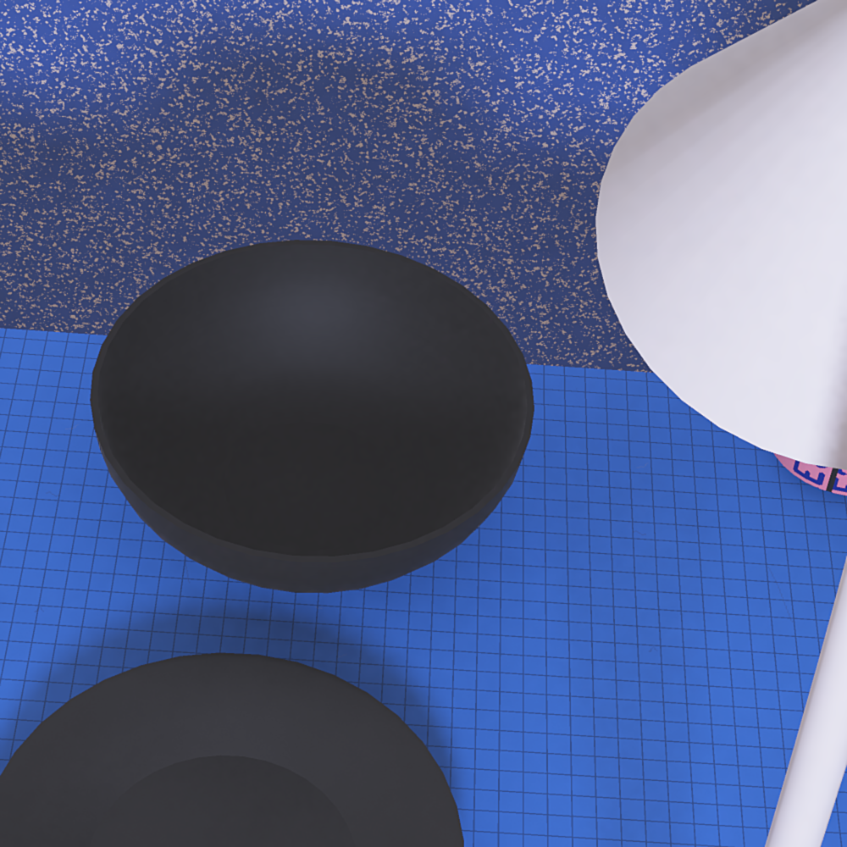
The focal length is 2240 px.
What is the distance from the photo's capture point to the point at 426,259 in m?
1.462

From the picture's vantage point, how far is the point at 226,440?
3.242 feet

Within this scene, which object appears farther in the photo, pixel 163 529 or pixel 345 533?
pixel 345 533

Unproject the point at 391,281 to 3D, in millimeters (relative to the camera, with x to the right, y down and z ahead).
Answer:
(-14, -63, 998)

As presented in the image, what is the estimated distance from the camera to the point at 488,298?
4.876 ft

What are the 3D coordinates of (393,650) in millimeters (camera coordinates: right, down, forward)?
(-12, 93, 922)

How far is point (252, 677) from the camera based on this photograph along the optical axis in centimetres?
88.9

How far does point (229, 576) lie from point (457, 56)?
1.746ft

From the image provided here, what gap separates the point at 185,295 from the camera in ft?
3.222

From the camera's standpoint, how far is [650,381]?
3.403 ft

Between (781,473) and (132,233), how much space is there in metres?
0.587

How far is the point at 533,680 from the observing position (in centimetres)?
91.7

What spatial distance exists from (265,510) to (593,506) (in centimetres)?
14.4

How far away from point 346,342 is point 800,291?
0.506 meters

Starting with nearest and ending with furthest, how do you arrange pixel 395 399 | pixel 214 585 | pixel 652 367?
pixel 652 367
pixel 214 585
pixel 395 399

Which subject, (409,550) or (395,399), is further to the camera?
(395,399)

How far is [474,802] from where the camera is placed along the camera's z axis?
34.44 inches
